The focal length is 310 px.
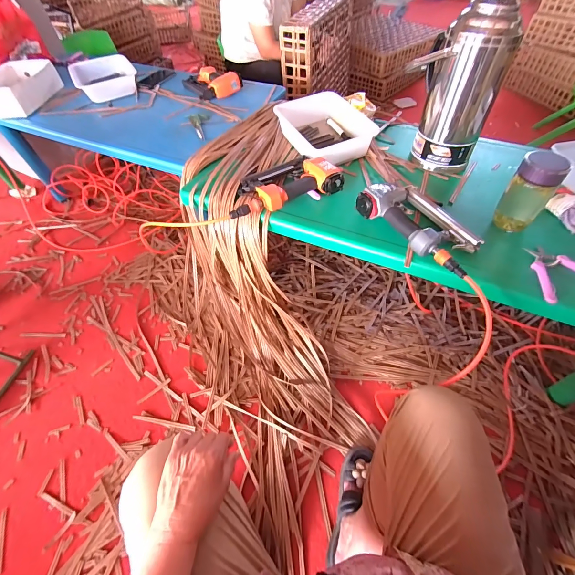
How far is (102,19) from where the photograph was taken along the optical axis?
6.345 ft

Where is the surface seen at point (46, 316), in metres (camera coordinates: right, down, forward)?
(-0.904, 0.104, 1.198)

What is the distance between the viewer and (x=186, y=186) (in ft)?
2.727

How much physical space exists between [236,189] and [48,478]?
3.031 feet

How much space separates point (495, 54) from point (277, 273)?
909mm

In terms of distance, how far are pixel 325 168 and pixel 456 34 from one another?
379 mm

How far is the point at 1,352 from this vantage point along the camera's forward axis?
110.5cm

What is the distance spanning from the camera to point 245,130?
0.941 m

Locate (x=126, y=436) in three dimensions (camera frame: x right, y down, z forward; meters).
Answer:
(-0.461, 0.425, 0.934)

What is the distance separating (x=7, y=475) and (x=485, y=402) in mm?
1374

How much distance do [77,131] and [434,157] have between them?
115.8 centimetres

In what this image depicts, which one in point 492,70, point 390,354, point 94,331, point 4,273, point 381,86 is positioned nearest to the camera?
point 492,70

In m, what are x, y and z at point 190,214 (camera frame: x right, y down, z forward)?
(-0.258, -0.200, 0.831)

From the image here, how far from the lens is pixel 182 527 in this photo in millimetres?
389

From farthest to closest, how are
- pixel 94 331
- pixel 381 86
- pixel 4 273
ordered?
pixel 381 86 → pixel 4 273 → pixel 94 331

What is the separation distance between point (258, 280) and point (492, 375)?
2.566ft

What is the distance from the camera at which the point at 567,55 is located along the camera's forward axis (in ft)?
6.101

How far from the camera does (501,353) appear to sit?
1.028m

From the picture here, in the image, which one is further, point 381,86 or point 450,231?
point 381,86

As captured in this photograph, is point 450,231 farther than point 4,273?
No

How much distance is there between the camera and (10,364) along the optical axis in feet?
3.546

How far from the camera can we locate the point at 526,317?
3.698 ft

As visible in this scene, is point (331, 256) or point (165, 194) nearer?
point (331, 256)
